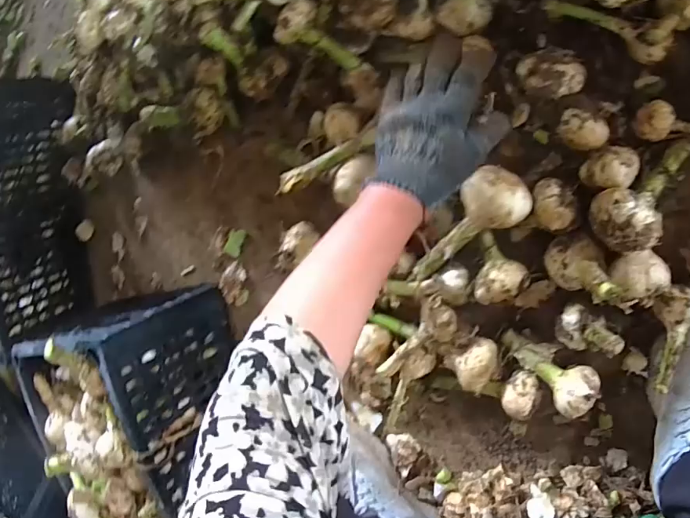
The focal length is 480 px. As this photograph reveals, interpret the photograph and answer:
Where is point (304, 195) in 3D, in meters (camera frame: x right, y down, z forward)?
(-0.053, -0.078, 0.599)

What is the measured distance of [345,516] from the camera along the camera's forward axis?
0.52 metres

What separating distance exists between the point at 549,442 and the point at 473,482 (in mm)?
114

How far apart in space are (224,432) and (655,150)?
452 mm

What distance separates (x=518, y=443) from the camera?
53.2 centimetres

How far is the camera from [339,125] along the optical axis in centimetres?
48.9

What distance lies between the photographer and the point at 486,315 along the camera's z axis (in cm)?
51.4

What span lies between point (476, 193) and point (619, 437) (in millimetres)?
343

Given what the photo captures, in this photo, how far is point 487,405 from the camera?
0.54 m

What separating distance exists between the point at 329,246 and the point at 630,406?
1.319ft

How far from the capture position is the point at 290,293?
295mm

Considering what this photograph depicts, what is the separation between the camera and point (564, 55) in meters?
0.39

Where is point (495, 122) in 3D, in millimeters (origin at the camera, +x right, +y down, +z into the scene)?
(116, -115, 375)

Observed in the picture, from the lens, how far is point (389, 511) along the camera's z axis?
0.54m

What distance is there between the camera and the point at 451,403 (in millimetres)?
557

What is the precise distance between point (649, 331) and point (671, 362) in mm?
54

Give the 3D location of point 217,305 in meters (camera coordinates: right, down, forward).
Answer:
(-0.185, 0.057, 0.668)
